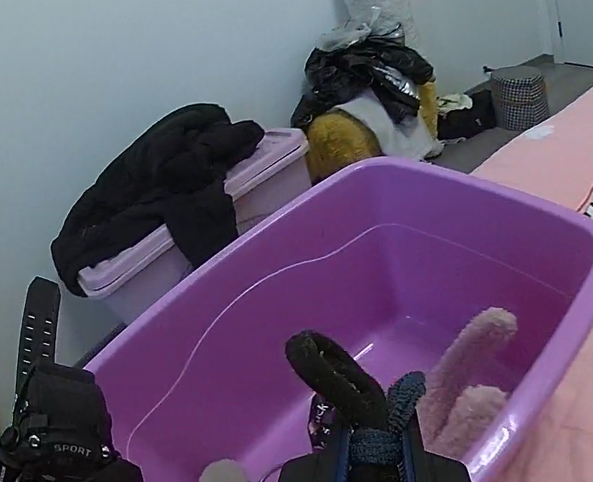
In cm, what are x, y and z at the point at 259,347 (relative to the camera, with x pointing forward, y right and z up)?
(38.7, -3.4, -9.4)

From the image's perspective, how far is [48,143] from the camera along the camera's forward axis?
1.244m

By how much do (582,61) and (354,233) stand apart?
2908mm

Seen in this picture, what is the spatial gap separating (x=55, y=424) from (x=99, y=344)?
61.56 inches

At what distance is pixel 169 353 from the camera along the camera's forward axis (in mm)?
333

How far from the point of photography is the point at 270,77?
160.4cm

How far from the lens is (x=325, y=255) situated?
408 millimetres

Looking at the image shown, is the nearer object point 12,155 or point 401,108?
point 12,155

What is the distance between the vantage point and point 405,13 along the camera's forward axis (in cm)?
152.8

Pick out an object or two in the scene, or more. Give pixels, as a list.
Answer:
- hair tie (362,401)

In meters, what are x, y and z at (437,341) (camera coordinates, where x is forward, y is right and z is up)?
(0.437, 0.147, -0.104)

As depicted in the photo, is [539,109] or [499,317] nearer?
[499,317]

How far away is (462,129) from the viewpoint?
184.2 centimetres

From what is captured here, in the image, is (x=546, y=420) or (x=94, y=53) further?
(x=94, y=53)

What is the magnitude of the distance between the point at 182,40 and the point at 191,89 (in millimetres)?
184

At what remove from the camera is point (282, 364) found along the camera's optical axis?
40.8cm

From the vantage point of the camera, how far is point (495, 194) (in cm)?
31.3

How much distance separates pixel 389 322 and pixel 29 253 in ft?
4.279
